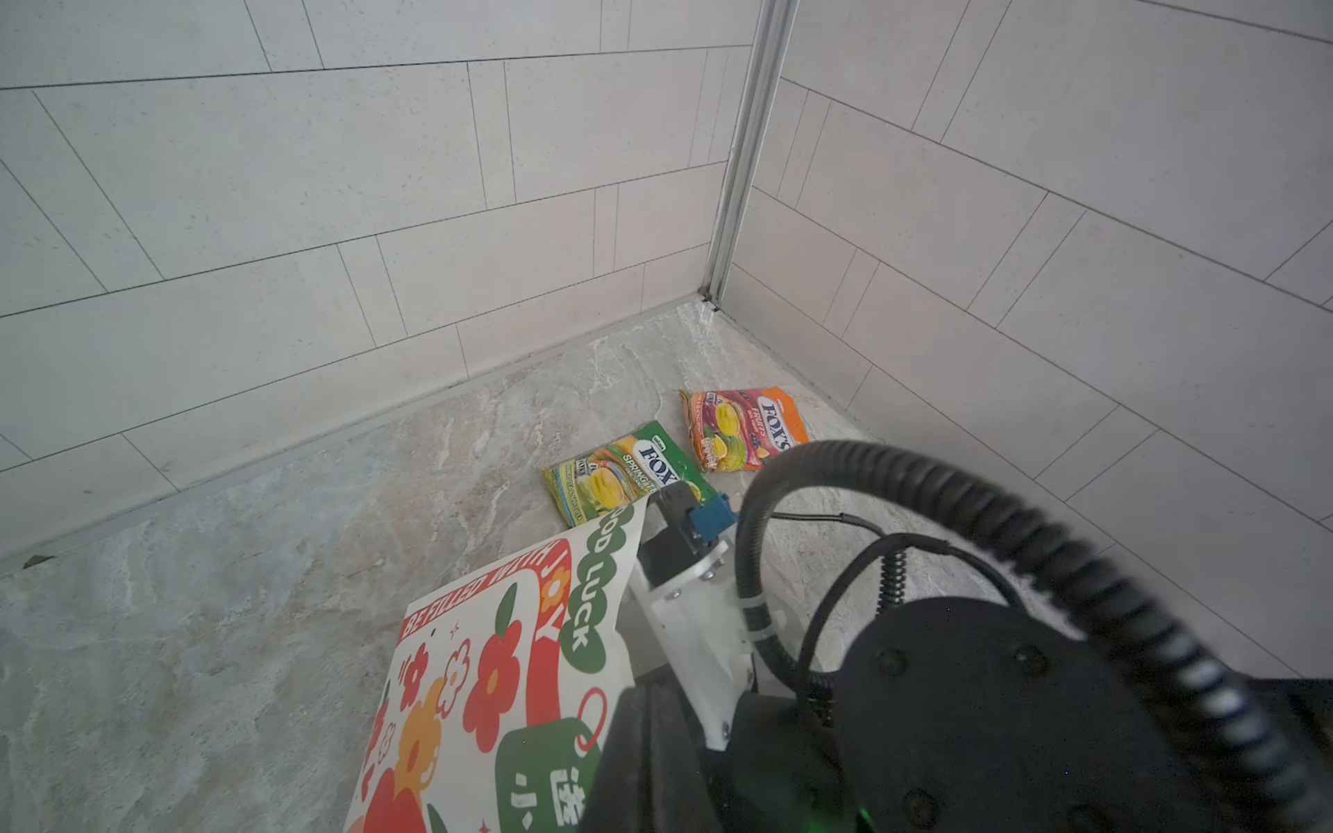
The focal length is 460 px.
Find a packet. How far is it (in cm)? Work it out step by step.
Position in the image: (747, 426)
Edges: (743, 390), (745, 469)
Apparent span = √((745 - 743)² + (469 - 390)²) = 79 px
Actual span ≈ 10.8 cm
Depth = focal length · actual span / apparent span = 460 · 10.8 / 79 = 62.9 cm
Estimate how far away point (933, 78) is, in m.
0.503
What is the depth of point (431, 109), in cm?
44.3
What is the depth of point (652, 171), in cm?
63.9
